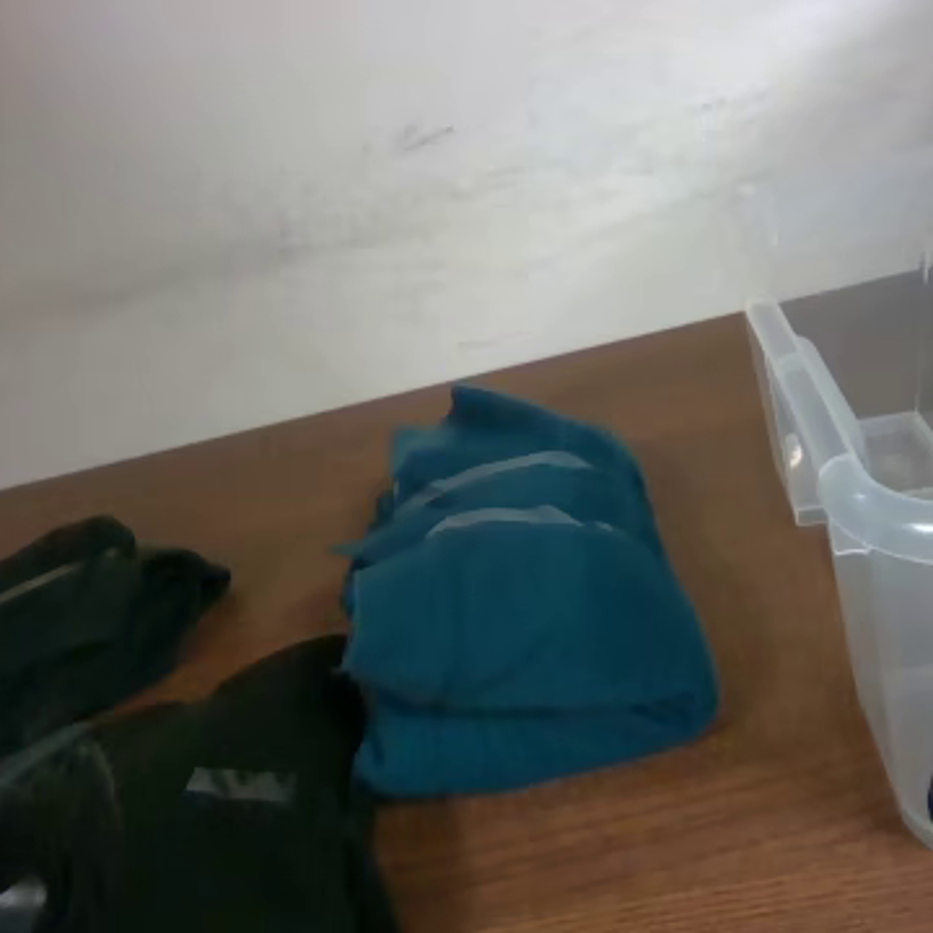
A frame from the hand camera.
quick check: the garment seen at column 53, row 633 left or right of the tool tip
left
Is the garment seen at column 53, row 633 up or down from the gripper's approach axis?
down
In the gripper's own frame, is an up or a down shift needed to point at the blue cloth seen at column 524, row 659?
down
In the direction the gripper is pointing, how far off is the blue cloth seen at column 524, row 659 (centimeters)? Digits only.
15.0
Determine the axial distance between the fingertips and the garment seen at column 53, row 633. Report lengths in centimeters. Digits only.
24.5
